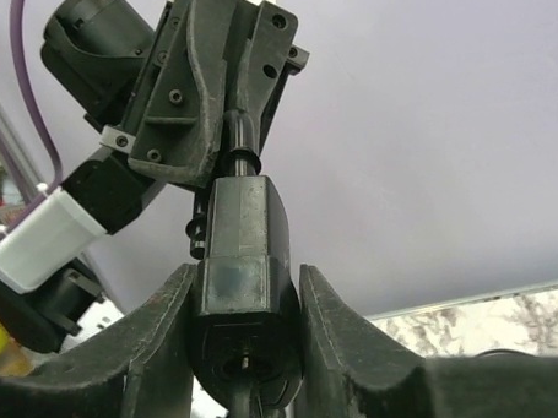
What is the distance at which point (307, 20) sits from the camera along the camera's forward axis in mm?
606

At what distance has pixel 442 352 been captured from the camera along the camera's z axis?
2.338ft

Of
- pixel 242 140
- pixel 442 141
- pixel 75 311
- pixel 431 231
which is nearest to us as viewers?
pixel 242 140

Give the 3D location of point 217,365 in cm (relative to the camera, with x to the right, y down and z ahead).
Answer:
(-1.6, 4.0, 12.3)

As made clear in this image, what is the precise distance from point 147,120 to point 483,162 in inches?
23.72

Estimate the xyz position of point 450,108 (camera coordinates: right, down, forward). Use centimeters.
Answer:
(23.5, -13.8, 66.2)

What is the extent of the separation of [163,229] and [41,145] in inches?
8.76

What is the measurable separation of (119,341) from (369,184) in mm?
659

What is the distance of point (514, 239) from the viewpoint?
0.771 meters

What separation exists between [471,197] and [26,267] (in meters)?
0.606

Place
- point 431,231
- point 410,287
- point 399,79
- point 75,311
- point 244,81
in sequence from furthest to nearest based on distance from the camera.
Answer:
point 410,287, point 431,231, point 399,79, point 75,311, point 244,81

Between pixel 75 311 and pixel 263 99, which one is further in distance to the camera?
pixel 75 311

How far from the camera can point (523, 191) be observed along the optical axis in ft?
2.384

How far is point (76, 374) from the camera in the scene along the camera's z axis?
0.069m

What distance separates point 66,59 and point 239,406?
26.0 centimetres

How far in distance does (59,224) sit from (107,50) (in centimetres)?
18.4

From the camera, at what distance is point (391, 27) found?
609 mm

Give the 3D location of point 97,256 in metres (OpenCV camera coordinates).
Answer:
(-0.312, 0.082, 0.819)

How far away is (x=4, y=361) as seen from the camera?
30.93 inches

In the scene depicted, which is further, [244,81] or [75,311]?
[75,311]

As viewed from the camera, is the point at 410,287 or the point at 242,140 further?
the point at 410,287

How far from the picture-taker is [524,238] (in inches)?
30.28

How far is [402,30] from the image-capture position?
2.002 feet
